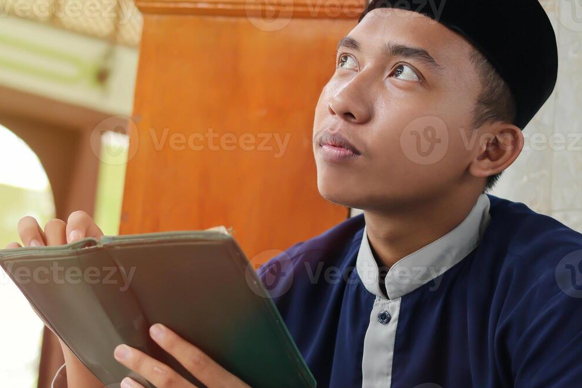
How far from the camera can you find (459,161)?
1464mm

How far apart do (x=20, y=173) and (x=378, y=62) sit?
497 centimetres

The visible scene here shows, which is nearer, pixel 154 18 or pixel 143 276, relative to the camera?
pixel 143 276

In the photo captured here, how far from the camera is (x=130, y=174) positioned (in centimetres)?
250

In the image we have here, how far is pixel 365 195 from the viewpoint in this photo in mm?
1376

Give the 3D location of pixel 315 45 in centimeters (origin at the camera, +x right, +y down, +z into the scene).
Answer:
(8, -46, 245)

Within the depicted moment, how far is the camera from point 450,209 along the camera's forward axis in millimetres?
1498

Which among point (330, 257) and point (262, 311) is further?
point (330, 257)

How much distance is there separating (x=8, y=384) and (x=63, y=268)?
196 inches

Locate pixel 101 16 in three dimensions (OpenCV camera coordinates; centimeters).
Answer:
(-147, -138, 615)

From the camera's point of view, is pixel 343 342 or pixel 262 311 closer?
pixel 262 311

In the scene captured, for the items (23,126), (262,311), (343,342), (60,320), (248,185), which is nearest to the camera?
(262,311)

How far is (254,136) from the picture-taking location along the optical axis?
2459mm

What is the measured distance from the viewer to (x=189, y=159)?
247cm

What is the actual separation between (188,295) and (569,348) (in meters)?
0.56

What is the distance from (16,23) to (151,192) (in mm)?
3782

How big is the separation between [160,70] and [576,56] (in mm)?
1264

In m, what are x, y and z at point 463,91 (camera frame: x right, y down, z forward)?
(0.32, -0.19, 1.45)

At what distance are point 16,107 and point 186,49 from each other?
3550 millimetres

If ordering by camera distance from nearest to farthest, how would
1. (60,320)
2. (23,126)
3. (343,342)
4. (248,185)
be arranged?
1. (60,320)
2. (343,342)
3. (248,185)
4. (23,126)

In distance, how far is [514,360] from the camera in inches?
49.3

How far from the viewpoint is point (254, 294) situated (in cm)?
104

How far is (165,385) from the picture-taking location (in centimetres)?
114
